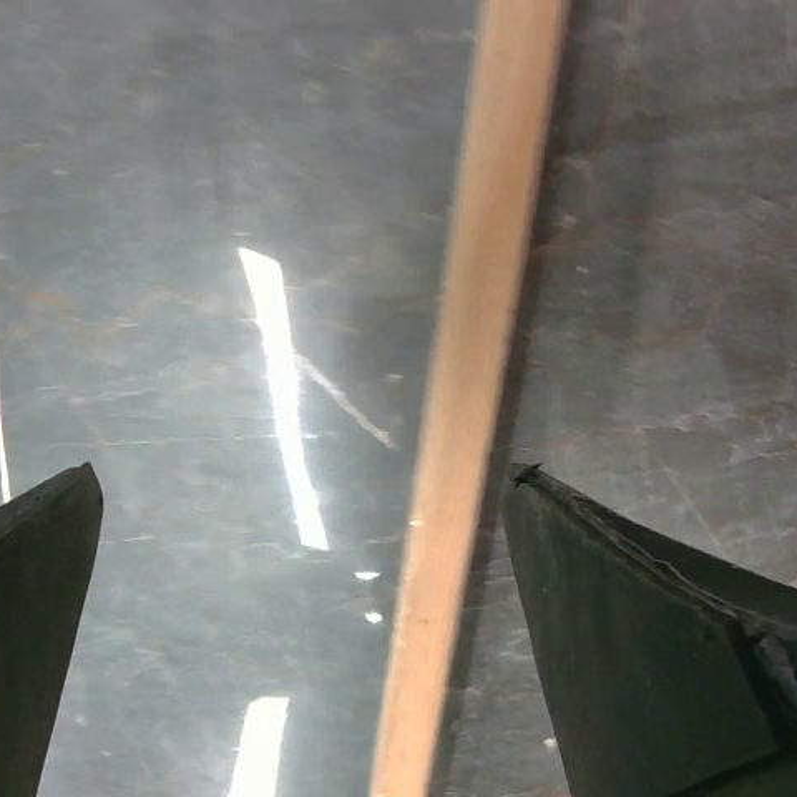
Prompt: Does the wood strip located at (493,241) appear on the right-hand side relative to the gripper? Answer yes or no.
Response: yes

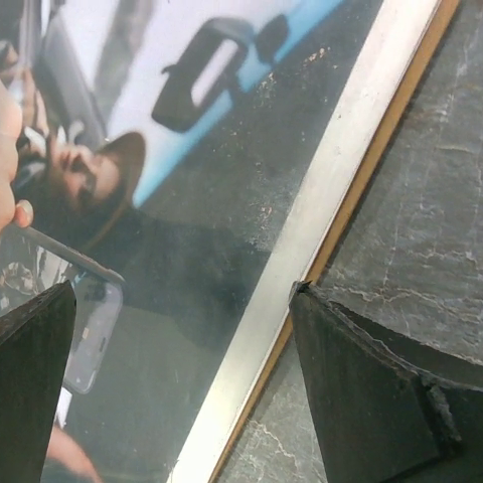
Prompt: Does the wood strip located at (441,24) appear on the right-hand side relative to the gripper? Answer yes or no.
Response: yes

